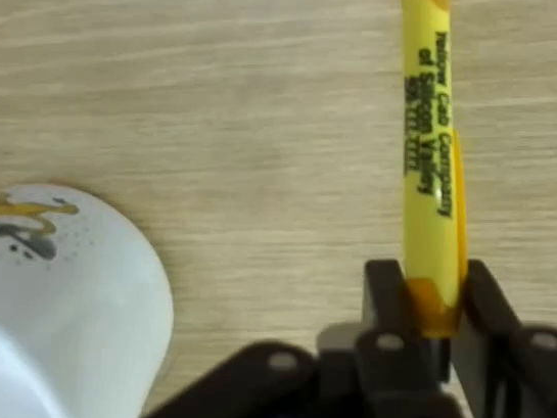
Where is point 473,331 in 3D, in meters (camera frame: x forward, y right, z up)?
(0.144, 0.038, -0.024)

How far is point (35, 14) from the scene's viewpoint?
0.693ft

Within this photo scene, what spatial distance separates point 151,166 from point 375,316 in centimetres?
10.0

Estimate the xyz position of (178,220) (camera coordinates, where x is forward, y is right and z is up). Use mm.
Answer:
(222, -30, -3)

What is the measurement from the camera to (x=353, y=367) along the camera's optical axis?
0.420 ft

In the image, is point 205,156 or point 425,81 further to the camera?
point 205,156

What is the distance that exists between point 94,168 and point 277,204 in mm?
55

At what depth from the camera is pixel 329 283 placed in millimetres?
220

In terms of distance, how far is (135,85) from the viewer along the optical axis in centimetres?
21.2

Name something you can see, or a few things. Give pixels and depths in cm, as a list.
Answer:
- cup [85, 296]: 17.4 cm
- pen [429, 94]: 15.5 cm

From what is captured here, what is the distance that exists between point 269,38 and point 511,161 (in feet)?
0.237

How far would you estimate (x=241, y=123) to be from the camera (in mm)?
210

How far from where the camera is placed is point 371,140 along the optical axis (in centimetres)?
20.4

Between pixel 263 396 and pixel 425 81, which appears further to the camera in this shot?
pixel 425 81

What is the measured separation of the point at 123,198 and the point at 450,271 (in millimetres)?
109

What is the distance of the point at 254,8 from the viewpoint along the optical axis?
7.86 inches

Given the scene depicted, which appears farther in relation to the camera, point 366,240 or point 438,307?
point 366,240

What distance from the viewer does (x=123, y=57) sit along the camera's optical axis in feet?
0.690
